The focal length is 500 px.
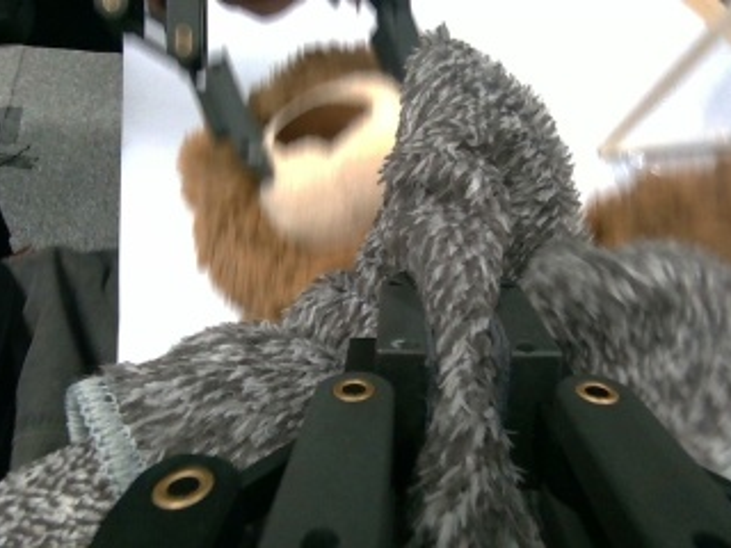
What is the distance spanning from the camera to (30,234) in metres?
1.113

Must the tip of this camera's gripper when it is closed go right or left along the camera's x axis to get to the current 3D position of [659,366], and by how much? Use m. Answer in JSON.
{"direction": "right", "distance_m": 0.037}

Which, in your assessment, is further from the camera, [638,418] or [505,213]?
[505,213]

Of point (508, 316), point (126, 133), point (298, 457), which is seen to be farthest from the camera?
point (126, 133)

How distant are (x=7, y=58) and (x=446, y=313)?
181.1 cm

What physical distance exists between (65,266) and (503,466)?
1.293 feet

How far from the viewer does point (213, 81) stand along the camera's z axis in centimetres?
15.0

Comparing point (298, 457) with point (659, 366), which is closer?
point (298, 457)

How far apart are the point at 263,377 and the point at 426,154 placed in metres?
0.053

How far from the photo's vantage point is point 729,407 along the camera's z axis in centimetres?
8.2

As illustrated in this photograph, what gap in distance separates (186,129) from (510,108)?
0.838ft

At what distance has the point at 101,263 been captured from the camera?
403 millimetres

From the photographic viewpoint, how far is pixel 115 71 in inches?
57.39

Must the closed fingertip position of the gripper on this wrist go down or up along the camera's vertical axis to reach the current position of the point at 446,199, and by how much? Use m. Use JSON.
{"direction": "up", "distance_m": 0.023}

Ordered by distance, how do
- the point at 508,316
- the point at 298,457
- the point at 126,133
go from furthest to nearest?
the point at 126,133 > the point at 508,316 > the point at 298,457

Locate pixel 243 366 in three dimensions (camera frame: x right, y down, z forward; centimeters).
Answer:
(-2.1, 1.6, 8.8)

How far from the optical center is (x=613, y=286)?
0.089 m

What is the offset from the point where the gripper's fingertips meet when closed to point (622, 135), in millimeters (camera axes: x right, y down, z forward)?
(148, -97, 194)

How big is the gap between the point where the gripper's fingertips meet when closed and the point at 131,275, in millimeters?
191

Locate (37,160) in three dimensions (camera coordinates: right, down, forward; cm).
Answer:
(-78.6, -27.2, 123.7)

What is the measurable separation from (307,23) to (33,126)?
122.4cm

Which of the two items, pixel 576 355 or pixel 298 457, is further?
pixel 576 355

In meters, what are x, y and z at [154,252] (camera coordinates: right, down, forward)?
(-0.107, -0.011, 0.259)

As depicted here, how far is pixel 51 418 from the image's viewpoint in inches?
11.40

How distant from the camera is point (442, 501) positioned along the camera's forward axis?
0.066 meters

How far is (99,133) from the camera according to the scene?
51.52 inches

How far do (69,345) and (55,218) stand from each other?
38.27 inches
